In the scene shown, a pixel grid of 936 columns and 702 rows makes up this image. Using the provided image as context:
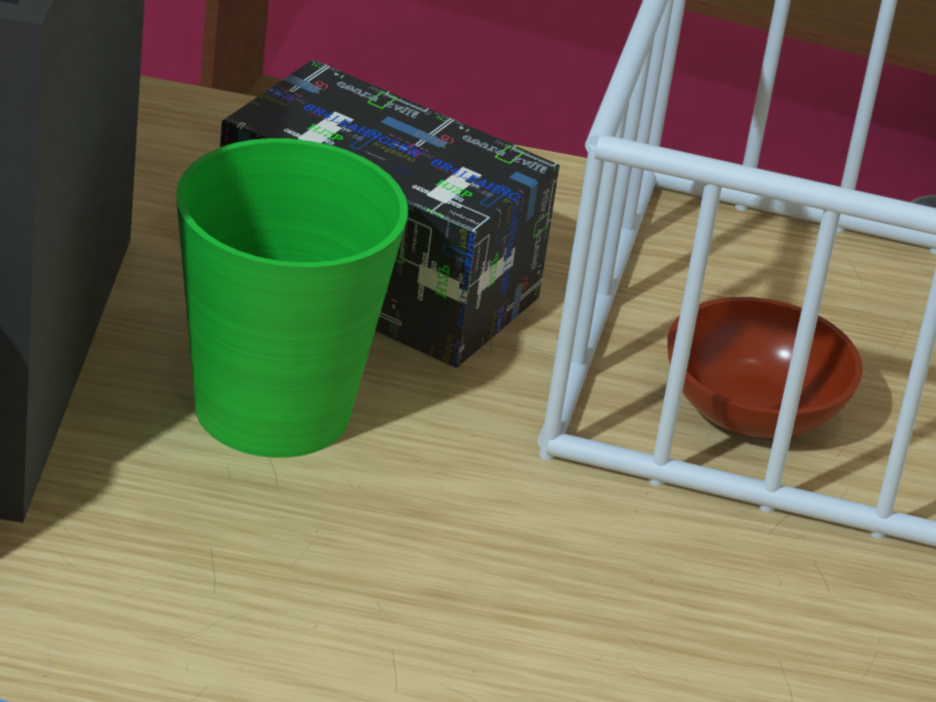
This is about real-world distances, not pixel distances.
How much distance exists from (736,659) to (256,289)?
0.229m

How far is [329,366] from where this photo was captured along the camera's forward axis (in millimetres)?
1191

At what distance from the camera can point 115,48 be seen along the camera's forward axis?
120.6 cm

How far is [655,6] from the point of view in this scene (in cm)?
123.8

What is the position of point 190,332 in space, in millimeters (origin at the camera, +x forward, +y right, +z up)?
(1206, -110, 7)

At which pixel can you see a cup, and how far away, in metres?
(277, 314), 1.165 metres

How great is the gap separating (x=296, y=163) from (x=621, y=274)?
0.184 meters

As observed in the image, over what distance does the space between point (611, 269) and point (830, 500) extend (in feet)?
0.513

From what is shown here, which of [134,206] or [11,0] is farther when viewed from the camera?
[134,206]

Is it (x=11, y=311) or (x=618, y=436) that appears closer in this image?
(x=11, y=311)

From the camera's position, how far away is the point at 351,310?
3.859ft

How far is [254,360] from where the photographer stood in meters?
1.183

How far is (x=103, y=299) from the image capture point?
1.282m

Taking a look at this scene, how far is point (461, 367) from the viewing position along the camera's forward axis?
1283mm

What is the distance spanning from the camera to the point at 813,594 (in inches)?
46.78

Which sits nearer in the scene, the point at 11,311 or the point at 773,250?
the point at 11,311

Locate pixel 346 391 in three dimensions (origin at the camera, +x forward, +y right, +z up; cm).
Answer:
(121.3, -4.8, -1.6)

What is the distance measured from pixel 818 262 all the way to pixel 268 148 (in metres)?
0.226
